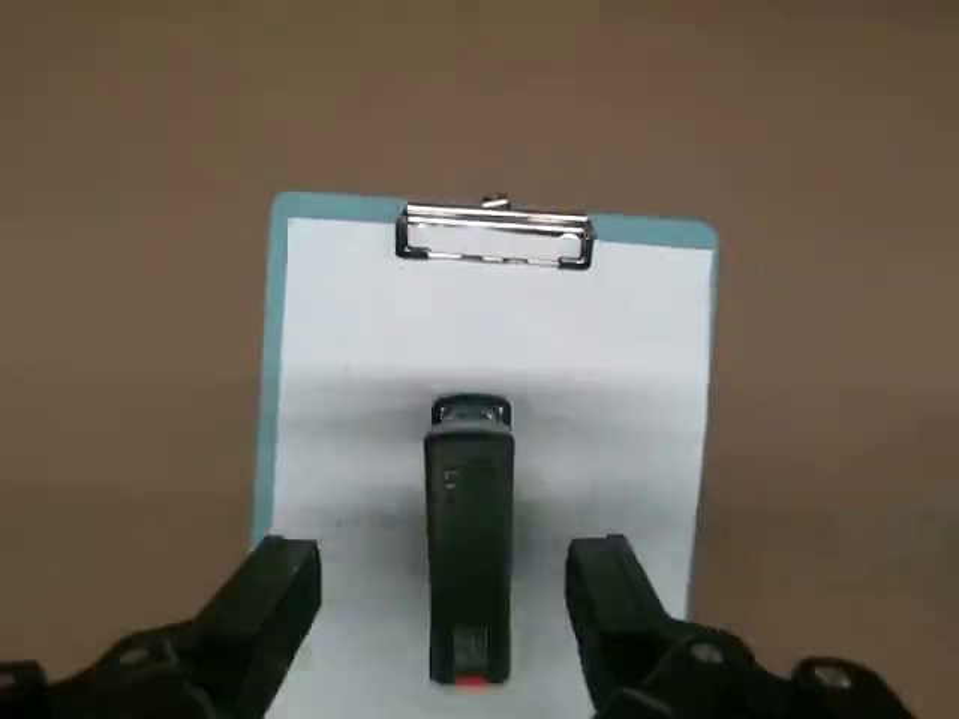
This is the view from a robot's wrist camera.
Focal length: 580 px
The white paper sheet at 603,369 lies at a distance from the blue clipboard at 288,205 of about 175 millimeters.
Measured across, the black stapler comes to 30 millimeters.
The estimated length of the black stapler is 122 millimeters.
